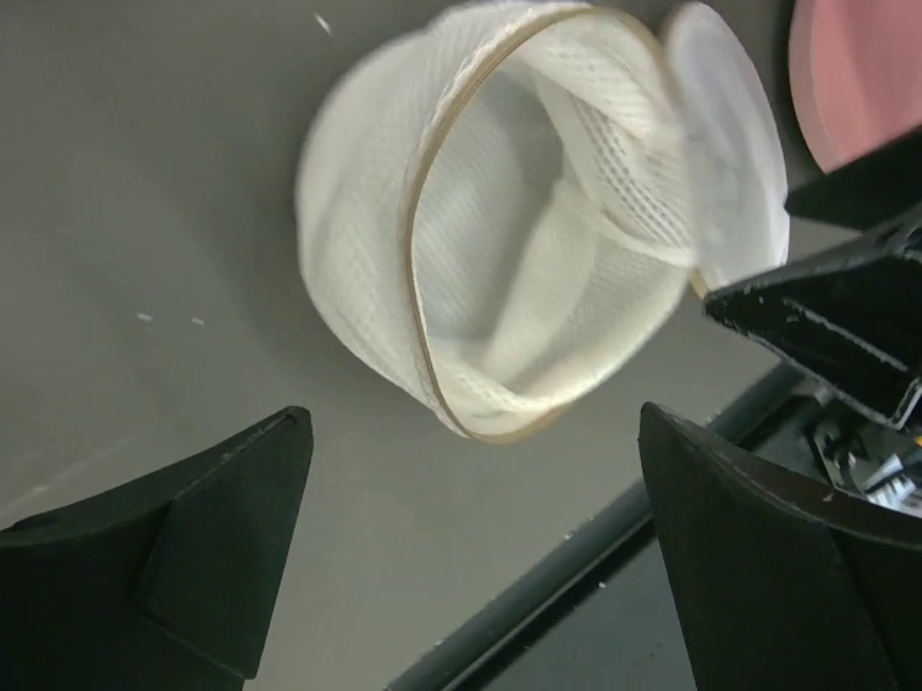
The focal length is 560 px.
Question: Could you work out how far sideways the hand must move to line up with the laundry bag seen at [497, 241]? No need to be exact.
Answer: Just about 13 mm right.

Question: Compute the distance along the gripper's forward axis from the finger tips to the laundry bag seen at [497, 241]. No need to be exact.
Answer: Estimated 154 mm.

